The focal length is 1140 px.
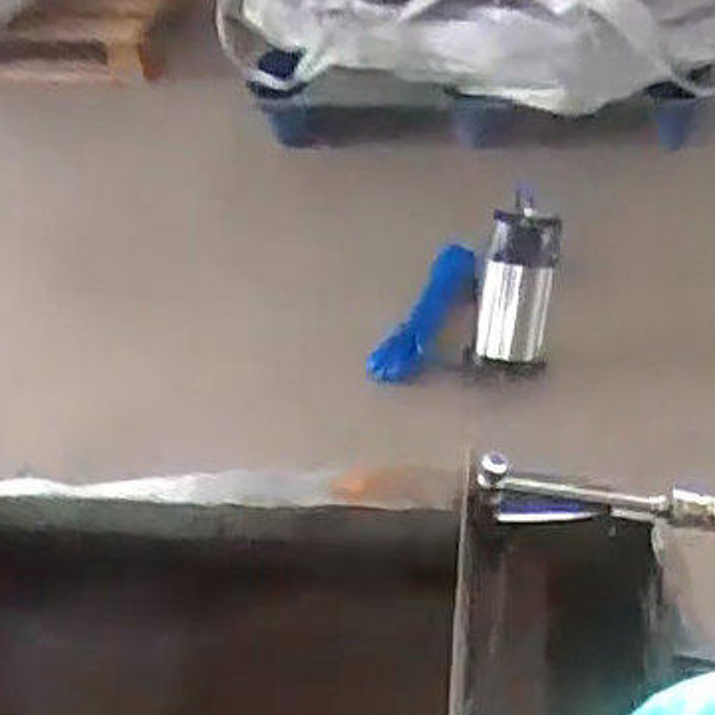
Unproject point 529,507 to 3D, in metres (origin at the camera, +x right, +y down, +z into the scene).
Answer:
(0.109, 0.095, 0.713)

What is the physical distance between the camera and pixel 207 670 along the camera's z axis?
0.79 metres

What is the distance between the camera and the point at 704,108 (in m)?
1.98

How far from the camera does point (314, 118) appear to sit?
2.46 metres

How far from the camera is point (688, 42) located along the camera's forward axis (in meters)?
2.11

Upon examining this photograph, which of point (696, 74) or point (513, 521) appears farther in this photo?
point (696, 74)

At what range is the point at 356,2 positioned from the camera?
2.28 metres

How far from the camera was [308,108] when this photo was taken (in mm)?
2454

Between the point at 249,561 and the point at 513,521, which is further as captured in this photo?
the point at 249,561

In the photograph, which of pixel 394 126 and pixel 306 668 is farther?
pixel 394 126

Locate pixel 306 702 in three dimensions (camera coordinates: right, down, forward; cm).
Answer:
(-3.6, 24.1, 78.5)

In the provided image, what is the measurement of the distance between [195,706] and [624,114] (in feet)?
6.12

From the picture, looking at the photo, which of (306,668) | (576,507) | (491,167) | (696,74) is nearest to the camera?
(576,507)

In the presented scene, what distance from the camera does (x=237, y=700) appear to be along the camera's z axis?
2.586 feet

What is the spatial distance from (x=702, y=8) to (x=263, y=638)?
1.58m

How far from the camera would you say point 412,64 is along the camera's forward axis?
2.29 m

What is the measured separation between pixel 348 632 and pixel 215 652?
0.309 feet

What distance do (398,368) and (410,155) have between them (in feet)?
2.28

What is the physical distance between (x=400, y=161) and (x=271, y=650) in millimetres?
1863

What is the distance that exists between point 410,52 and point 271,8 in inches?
11.23

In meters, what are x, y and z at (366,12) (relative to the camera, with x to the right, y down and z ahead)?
(0.020, -0.652, 2.231)

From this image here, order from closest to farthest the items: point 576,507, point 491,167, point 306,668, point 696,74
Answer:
point 576,507
point 306,668
point 696,74
point 491,167

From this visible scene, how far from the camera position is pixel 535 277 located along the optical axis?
1853 millimetres
